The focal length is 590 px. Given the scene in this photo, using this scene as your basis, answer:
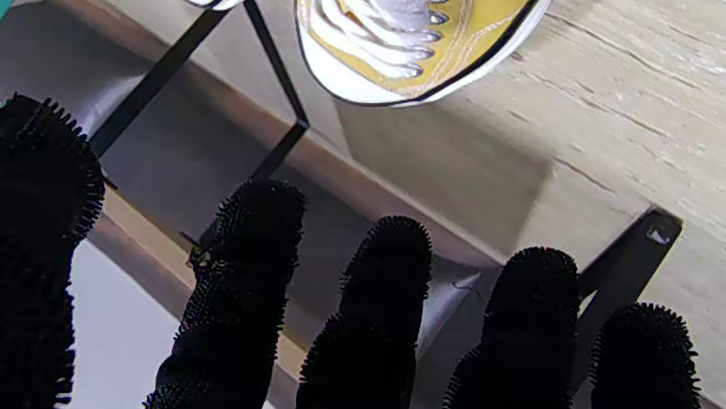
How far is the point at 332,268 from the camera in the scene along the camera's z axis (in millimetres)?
539

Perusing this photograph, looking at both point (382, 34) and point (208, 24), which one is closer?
point (382, 34)

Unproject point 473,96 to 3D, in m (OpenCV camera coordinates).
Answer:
(0.054, -0.054, 0.296)

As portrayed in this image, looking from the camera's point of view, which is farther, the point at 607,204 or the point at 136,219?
the point at 136,219

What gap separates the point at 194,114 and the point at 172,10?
0.378 feet

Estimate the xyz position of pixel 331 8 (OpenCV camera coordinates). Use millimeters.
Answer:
(-11, -67, 195)

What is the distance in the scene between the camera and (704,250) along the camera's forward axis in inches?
11.07

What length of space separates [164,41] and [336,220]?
0.279 meters

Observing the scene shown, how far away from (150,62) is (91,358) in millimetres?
298

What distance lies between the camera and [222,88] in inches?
23.79

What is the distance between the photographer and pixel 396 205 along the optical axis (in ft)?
1.792

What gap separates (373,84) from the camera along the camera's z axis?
0.778 ft

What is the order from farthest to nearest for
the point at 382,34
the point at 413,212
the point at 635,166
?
the point at 413,212 > the point at 635,166 > the point at 382,34

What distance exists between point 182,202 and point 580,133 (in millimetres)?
410

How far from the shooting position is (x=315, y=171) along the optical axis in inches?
22.34

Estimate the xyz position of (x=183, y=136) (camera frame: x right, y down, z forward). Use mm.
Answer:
(-187, -70, 589)

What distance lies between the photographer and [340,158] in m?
0.555

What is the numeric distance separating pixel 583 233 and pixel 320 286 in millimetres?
254

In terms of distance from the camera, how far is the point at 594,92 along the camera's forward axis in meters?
0.235

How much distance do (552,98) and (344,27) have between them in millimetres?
105

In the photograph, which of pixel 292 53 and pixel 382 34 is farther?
pixel 292 53

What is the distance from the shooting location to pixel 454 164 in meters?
0.388

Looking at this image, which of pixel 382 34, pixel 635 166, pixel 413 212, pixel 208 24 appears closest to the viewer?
pixel 382 34
